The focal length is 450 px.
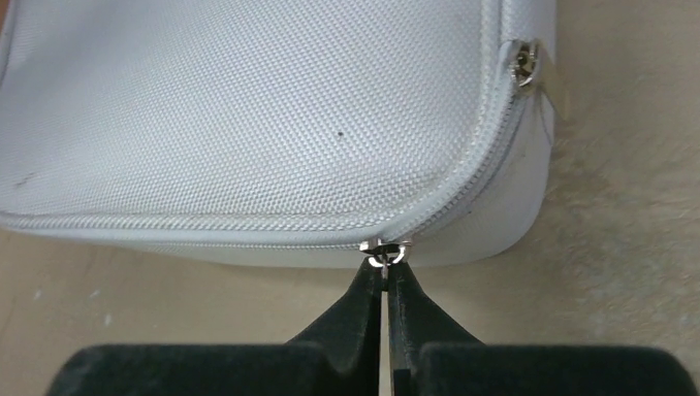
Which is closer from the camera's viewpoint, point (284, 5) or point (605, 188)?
point (284, 5)

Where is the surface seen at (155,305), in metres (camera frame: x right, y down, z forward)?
(-0.111, 0.062, 0.264)

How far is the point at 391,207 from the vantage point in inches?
4.23

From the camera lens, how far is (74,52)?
0.185m

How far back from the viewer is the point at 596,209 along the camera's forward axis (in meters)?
0.172

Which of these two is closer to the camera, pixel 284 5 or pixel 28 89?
pixel 284 5

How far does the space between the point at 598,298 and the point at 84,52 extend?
0.219 m

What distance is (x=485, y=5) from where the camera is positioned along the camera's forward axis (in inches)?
4.41

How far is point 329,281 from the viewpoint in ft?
0.717

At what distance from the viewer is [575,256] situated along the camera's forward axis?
0.563 ft

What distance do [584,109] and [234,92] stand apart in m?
0.142

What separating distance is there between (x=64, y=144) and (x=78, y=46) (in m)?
0.044

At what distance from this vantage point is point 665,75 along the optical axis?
17.3cm

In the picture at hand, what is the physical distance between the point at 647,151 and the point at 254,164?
0.151 metres

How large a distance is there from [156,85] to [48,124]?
0.178 ft

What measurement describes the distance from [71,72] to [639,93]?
22.4cm

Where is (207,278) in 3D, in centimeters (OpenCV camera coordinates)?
(-7.8, 4.5, 25.3)

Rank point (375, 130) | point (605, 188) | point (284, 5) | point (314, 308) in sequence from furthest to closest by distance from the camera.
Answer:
point (314, 308)
point (605, 188)
point (284, 5)
point (375, 130)

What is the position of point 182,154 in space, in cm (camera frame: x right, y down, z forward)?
(-4.9, -1.3, 13.9)

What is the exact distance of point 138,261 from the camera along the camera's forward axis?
0.913ft

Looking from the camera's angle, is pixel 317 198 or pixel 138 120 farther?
pixel 138 120

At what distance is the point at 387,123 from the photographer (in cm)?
11.3

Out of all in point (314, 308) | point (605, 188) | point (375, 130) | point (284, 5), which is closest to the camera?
point (375, 130)
